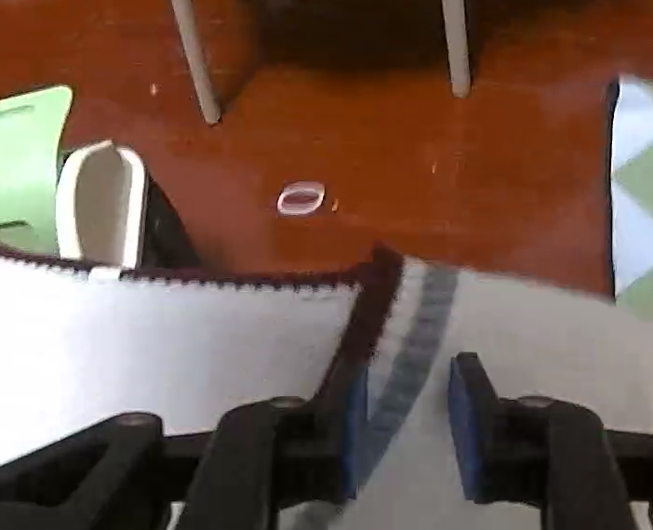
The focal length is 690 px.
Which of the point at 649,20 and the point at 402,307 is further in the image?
the point at 649,20

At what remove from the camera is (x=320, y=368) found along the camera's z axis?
178mm

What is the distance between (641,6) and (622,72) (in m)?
0.17

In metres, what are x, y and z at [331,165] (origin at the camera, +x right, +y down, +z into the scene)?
(0.006, -0.125, 0.872)

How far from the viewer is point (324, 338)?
0.18m

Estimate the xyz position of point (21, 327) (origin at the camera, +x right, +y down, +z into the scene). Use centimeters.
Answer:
(-9.5, 2.1, 20.0)

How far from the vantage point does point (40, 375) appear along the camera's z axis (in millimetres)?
190

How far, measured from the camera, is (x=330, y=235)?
0.82 metres

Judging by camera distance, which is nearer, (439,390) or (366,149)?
(439,390)

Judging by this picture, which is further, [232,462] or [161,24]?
[161,24]

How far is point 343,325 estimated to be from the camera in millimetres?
185

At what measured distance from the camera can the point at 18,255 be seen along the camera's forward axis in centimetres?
22.0

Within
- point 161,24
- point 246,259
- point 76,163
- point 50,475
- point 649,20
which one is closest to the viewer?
point 50,475

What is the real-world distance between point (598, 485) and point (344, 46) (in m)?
0.99

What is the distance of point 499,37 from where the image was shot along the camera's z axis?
95.5cm

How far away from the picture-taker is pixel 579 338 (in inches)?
6.54

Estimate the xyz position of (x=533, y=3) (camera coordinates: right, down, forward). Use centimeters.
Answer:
(31.7, -40.6, 98.9)

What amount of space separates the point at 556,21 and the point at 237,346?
0.94 metres

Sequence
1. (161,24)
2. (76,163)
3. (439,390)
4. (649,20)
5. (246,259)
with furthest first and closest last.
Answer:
(161,24) > (649,20) > (246,259) > (76,163) > (439,390)

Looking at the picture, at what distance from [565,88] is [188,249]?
55.8 centimetres

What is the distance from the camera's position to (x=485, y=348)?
17.1cm

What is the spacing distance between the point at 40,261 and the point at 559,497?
7.56 inches

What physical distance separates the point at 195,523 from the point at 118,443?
2.1cm
